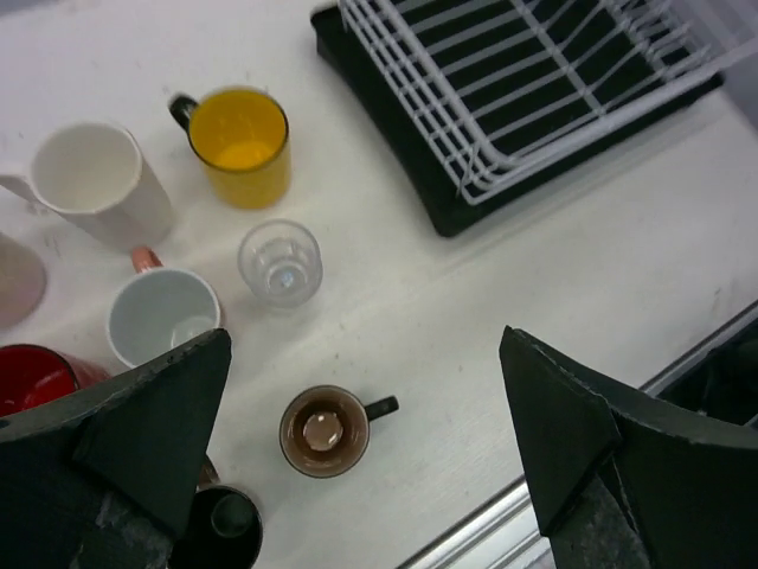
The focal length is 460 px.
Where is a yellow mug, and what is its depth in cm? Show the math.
Position in the image: (238, 127)
Opposite edges: (216, 92), (277, 199)
Span in pixels = √((277 − 216)² + (199 − 92)²) = 123 px
True span ≈ 11.0 cm
Distance = focal length × true span / span in pixels = 460 × 11.0 / 123 = 41.1 cm
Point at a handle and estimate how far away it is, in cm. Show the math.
Position in the image: (385, 406)
Opposite edges: (366, 414), (398, 401)
Span in pixels = √((398 − 366)² + (414 − 401)²) = 35 px
True span ≈ 2.9 cm
Distance = focal length × true span / span in pixels = 460 × 2.9 / 35 = 38.1 cm
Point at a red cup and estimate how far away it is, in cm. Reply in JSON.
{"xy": [38, 373], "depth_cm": 36.6}
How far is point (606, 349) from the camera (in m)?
0.48
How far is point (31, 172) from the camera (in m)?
0.34
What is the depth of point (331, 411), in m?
0.41
